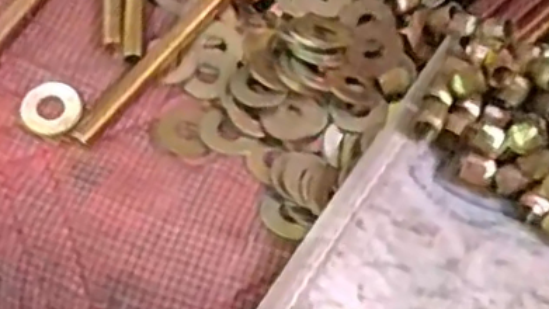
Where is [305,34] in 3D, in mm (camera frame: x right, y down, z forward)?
(13, -52, 342)

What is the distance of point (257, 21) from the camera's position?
357 millimetres

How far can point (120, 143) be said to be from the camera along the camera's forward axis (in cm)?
31.6

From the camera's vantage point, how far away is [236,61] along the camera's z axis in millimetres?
346

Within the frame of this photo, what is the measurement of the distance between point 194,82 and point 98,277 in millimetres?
96

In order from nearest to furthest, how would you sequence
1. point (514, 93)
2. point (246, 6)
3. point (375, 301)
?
point (375, 301) < point (514, 93) < point (246, 6)

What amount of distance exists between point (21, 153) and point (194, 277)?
0.285ft

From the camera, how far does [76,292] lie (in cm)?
29.2

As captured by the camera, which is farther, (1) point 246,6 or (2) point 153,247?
(1) point 246,6

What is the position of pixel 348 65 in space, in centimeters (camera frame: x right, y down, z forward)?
(3.2, -3.9, 34.3)

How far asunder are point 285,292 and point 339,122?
8.4 cm

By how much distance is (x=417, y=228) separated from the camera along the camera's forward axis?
29.8 cm

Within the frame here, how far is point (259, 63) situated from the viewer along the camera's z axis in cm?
33.5

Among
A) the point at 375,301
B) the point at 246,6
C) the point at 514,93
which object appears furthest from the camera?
the point at 246,6

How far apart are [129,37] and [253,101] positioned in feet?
0.20

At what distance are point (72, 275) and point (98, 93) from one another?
78 millimetres

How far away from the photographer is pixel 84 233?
0.29 meters

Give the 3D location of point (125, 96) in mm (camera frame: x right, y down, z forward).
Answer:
(-61, -24, 324)

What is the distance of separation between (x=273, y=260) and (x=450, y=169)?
0.08 metres

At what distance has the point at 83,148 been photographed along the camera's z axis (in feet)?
1.03

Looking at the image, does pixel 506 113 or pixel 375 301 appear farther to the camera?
pixel 506 113

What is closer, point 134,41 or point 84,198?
point 84,198

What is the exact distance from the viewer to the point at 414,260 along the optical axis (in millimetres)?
294
